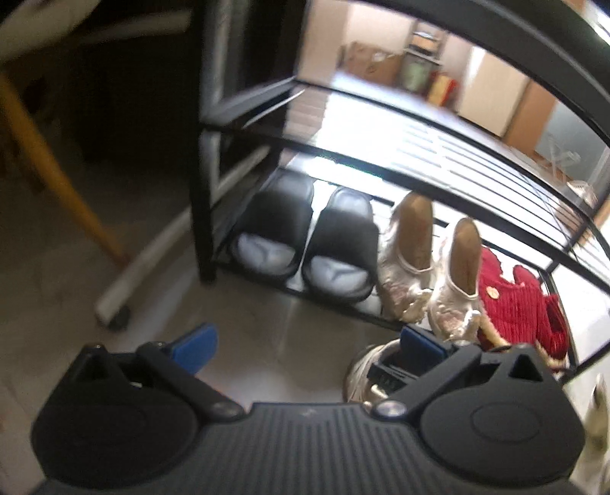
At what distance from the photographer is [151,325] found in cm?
35.2

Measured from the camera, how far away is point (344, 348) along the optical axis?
393mm

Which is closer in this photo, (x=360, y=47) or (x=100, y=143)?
(x=100, y=143)

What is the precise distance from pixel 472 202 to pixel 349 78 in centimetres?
234.8

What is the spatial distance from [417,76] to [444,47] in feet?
1.52

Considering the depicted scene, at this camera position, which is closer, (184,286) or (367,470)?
(367,470)

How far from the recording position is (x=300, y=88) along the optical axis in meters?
0.46

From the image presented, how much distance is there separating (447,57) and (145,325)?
3048mm

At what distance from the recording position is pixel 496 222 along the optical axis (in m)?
0.23

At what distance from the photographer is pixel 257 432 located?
5.1 centimetres

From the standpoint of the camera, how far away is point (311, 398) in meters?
0.33

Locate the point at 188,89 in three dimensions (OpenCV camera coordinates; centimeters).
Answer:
(-10.7, -15.6, 20.7)

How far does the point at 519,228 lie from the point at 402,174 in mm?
137

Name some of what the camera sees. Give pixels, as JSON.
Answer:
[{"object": "yellow wooden leg", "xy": [57, 175]}]

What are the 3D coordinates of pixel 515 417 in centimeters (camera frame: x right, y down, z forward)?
(5.0, 3.7, 4.6)

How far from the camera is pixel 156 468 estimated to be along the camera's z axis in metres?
0.04

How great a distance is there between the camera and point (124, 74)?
0.35 meters

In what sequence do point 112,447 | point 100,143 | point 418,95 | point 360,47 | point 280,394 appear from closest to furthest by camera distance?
point 112,447 → point 280,394 → point 100,143 → point 360,47 → point 418,95
